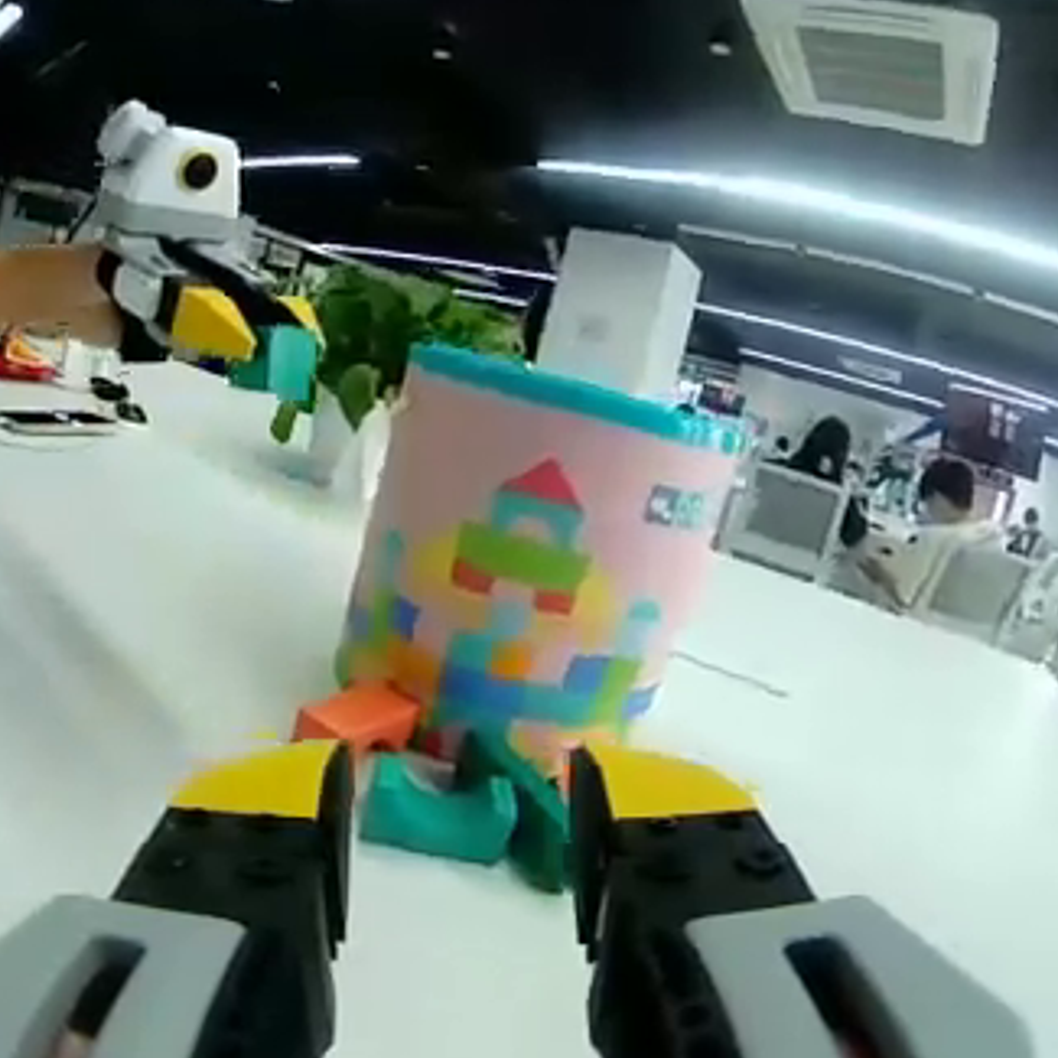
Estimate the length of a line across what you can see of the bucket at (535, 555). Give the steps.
Real size ≈ 17.9 cm
Edge pixels: (369, 527), (691, 610)
Apparent size = √((691 − 369)² + (610 − 527)²) = 333 px
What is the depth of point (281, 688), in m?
0.357
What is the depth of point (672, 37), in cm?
260.9
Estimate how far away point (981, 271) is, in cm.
361.1
